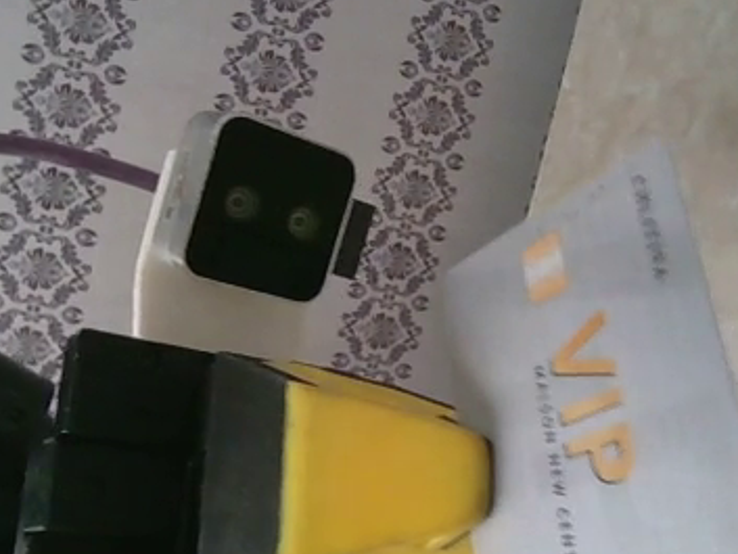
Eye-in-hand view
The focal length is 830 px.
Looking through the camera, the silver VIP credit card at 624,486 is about 0.127 metres away.
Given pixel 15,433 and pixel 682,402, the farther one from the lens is pixel 15,433.
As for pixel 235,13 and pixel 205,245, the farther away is pixel 235,13.
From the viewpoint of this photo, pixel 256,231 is 0.211 metres away.
